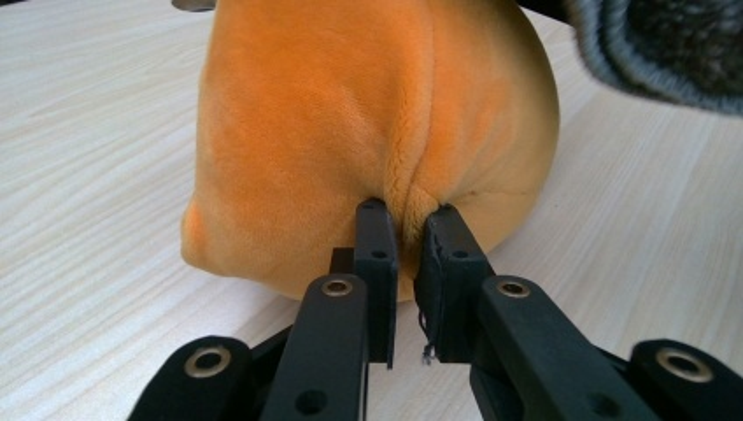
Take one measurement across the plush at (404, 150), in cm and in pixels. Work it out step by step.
Real size ≈ 12.1 cm
Edges: (197, 150), (554, 150)
Size in the image = 554 - 197 = 357 px
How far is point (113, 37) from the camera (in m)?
0.30
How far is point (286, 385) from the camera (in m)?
0.05
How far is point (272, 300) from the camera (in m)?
0.17
